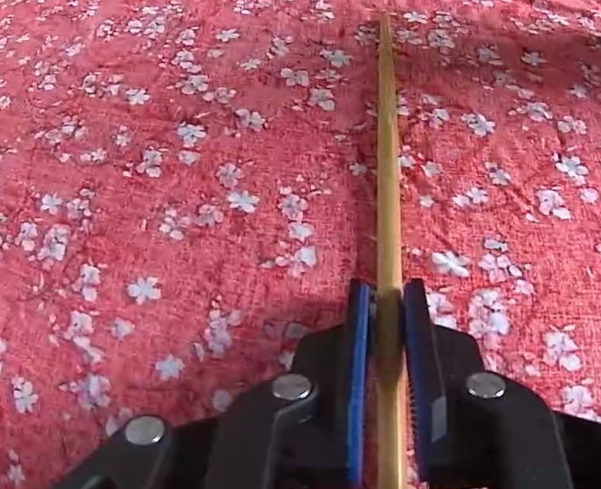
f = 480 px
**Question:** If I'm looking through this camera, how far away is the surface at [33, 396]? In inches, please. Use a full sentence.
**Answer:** From the lens, the surface at [33, 396] is about 4.9 in away.

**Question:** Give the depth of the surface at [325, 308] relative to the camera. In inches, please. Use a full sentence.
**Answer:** The surface at [325, 308] is at a depth of 5.2 in.

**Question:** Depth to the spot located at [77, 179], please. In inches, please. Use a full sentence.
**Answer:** The camera sees the spot located at [77, 179] at a depth of 6.7 in.

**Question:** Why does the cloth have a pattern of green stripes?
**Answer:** It doesn't; it's red with pale flowers.

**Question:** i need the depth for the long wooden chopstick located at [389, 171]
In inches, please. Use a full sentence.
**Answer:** From where the picture was taken, the long wooden chopstick located at [389, 171] is about 5.9 in away.

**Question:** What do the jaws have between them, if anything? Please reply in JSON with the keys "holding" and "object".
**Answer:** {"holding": true, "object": "thin wooden stick"}

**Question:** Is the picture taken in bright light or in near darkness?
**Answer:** In bright light

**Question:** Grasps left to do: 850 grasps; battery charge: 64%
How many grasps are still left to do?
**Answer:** There are 850 grasps left to do.

